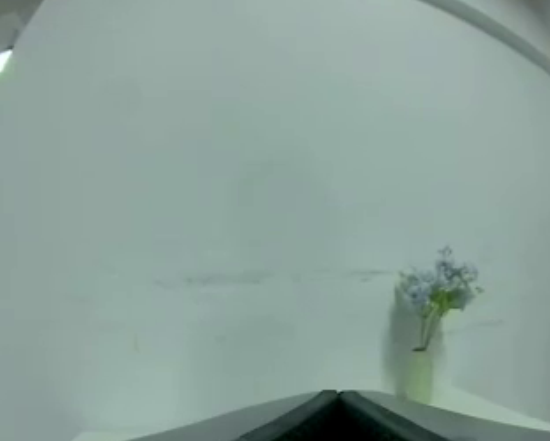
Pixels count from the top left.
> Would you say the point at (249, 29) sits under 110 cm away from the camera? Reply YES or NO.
YES
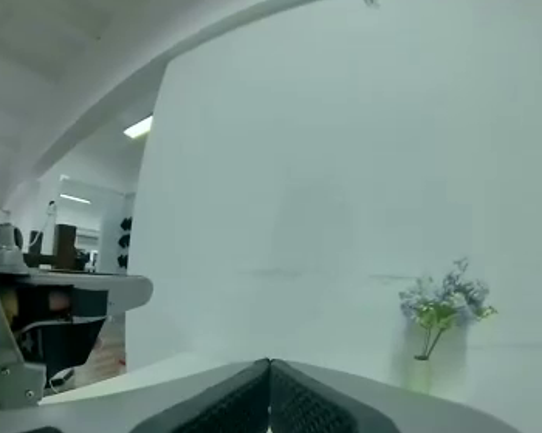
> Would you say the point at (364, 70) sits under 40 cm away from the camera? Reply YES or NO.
NO
